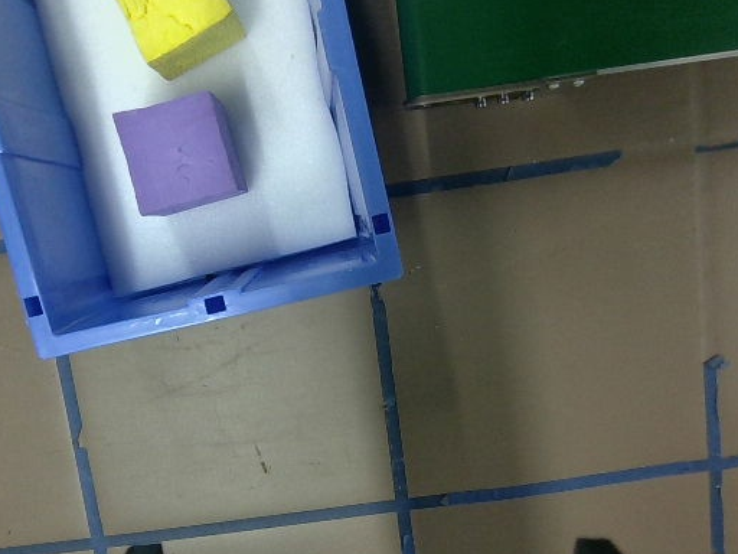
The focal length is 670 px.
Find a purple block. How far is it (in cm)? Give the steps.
Location: (180, 150)
Edges: (165, 103), (194, 207)
Span in pixels = √((194 − 165)² + (207 − 103)²) = 108 px
Actual span ≈ 6.0 cm
Depth = focal length × actual span ÷ span in pixels = 670 × 6.0 ÷ 108 = 37.2 cm
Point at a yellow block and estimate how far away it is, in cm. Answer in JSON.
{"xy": [175, 12], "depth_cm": 37.3}
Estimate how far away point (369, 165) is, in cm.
33.9
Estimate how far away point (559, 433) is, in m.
0.502
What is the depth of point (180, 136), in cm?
37.9
